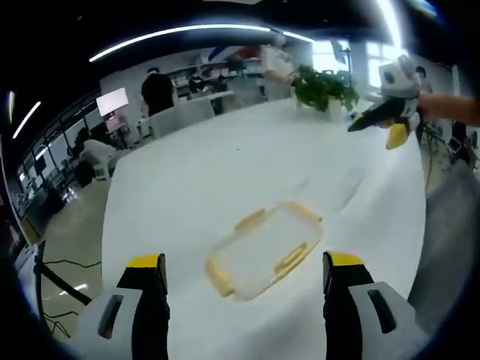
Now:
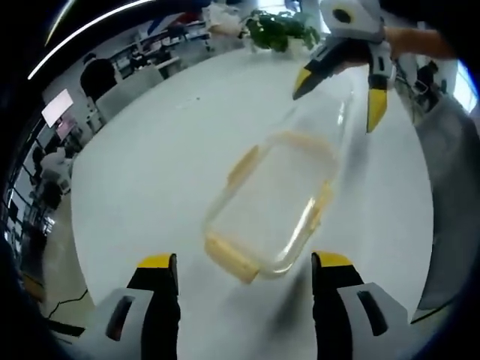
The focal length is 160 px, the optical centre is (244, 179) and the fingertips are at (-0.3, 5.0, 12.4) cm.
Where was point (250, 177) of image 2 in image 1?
[252, 230]
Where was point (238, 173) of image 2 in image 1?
[242, 225]
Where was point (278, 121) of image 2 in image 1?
[292, 187]
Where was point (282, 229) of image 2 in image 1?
[260, 269]
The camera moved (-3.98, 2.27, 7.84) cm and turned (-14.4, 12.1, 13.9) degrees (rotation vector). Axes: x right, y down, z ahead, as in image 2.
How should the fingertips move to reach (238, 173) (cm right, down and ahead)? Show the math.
Same point in image 1: (242, 225)
Lens distortion: small
Corrected for the turn = (242, 225) rotated by (14.4, -12.1, -13.9) degrees = (215, 188)
Parallax in x = 215 − 238 = -23 px
Pixels from centre = 215 − 244 = -29 px
Depth = (focal length × move right − pixels from centre × move ahead) / parallax = (160 × (-3.98) − (-29) × 7.84) / (-23) = (-636.8 − (-227.36)) / (-23) = -409.44 / (-23) = 17.8 cm
Right of the camera = (x − centre x) × depth / focal length = (238 − 244) × 17.8 / 160 = -0.7 cm
Down from the camera = (y − centre y) × depth / focal length = (173 − 179) × 17.8 / 160 = -0.7 cm
From the fingertips = (right, down, depth) − fingertips = (-0.7, -0.7, 17.8) − (-0.3, 5.0, 12.4) = (-0.4, -5.7, 5.4) cm
Would closing now pinch that exact spot? no
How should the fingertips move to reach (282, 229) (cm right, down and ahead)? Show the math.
Same point in image 1: (260, 269)
Lens distortion: too large to triangulate
Depth by eye ≈ 15.9 cm
Right of the camera ≈ 3.9 cm
Down from the camera ≈ 5.2 cm
From the fingertips = (right, down, depth) − fingertips = (3.9, 5.2, 15.9) − (-0.3, 5.0, 12.4) = (4.2, 0.2, 3.5) cm
Would closing now pinch that exact spot? no
